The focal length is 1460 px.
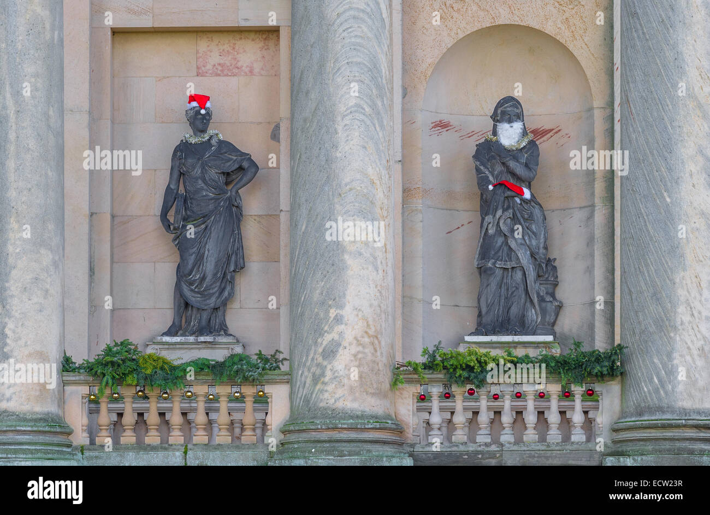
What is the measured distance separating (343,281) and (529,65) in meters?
5.70

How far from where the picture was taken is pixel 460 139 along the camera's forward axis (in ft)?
73.7

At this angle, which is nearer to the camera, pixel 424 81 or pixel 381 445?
pixel 381 445

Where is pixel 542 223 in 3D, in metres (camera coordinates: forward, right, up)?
(21.50, 2.76, 0.49)

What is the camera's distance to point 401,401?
63.9ft

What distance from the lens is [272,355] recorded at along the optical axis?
2009cm

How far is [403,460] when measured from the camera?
60.6 ft

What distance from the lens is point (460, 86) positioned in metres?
22.6

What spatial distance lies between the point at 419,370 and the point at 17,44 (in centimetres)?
693

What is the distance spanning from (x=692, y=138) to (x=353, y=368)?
17.6ft

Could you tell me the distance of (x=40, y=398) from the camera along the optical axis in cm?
1894

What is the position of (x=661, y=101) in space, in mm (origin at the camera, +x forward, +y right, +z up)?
(19438, 4065, 2071)

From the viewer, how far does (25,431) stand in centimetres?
1867

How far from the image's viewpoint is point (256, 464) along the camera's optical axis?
62.6 ft

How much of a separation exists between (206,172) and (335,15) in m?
3.34

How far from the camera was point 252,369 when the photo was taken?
63.3ft

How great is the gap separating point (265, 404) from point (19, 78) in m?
5.46

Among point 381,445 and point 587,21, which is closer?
point 381,445

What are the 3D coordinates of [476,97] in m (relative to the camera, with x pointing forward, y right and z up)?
(22.69, 1.88, 2.48)
